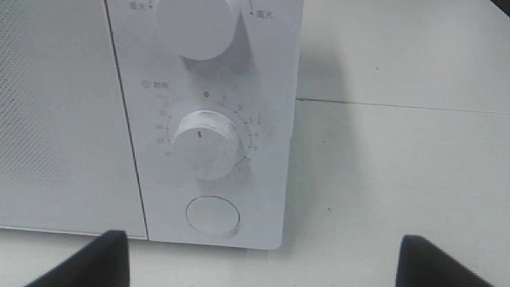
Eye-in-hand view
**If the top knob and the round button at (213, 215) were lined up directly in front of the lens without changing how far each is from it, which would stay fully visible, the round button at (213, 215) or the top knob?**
the top knob

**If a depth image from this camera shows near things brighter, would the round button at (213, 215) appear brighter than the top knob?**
no

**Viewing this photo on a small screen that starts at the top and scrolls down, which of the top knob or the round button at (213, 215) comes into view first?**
the top knob

